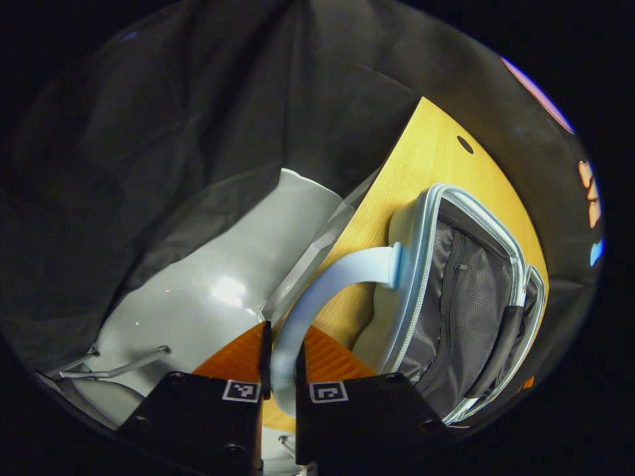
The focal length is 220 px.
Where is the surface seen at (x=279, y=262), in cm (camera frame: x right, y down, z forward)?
(-15.7, 11.5, 86.4)

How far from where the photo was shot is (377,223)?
197 millimetres

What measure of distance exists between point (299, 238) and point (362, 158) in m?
0.46

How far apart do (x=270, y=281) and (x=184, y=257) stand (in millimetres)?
375

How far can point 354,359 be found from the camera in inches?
3.59

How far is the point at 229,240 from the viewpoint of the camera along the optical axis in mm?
826

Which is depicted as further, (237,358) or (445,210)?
(445,210)

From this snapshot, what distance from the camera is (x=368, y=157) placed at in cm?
71.6

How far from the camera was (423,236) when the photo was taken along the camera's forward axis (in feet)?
0.42

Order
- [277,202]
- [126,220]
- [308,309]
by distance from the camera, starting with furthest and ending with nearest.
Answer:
[277,202] > [126,220] > [308,309]

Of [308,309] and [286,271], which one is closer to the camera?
[308,309]

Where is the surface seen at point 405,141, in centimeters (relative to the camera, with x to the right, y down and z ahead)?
(13.2, -15.6, 26.0)

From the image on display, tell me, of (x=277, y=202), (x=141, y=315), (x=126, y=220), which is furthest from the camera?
(x=277, y=202)

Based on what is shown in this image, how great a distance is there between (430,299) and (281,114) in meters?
0.66

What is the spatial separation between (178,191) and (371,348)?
1.916ft

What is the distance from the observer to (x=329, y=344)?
107 mm

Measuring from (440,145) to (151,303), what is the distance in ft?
3.45

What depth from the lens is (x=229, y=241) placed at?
82.5cm

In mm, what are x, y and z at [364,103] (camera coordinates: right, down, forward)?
(157, -446, 496)

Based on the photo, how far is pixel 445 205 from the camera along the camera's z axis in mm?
160

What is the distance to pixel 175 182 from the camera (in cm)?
42.8

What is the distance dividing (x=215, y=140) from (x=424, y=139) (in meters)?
0.47

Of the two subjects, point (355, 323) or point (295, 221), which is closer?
point (355, 323)
